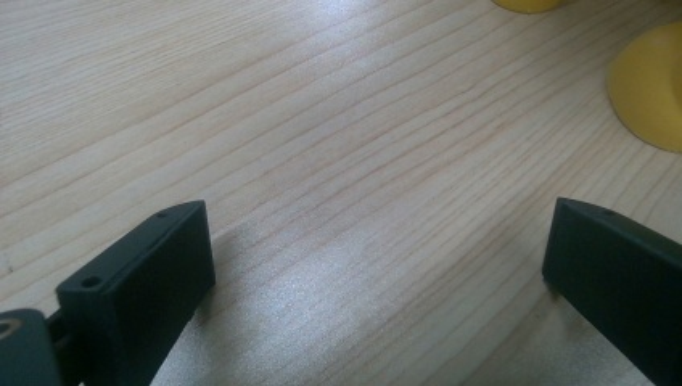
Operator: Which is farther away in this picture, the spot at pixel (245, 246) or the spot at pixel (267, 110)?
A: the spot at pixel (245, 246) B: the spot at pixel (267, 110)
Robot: B
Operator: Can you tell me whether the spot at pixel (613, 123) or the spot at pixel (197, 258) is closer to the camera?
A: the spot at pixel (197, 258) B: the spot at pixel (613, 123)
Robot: A
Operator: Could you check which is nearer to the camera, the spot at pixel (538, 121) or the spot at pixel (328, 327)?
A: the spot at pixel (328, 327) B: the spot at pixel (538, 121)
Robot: A
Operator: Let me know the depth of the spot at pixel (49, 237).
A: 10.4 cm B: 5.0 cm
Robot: A
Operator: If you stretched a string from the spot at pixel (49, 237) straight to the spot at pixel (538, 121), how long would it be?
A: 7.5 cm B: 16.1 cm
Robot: B
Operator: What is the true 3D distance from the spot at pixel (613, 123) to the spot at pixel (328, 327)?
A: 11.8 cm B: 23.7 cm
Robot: A
